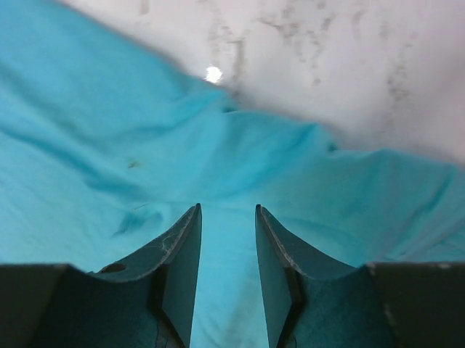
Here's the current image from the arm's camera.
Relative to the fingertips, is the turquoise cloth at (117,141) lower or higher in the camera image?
In the camera image, the turquoise cloth at (117,141) appears higher than the fingertips.

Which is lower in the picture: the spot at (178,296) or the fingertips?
The spot at (178,296) is lower in the picture.

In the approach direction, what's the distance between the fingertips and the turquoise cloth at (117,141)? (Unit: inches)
Looking down the gripper's axis, the fingertips are behind the turquoise cloth by 4 in.

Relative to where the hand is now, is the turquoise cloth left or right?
Measured against the claw, the turquoise cloth lies left.

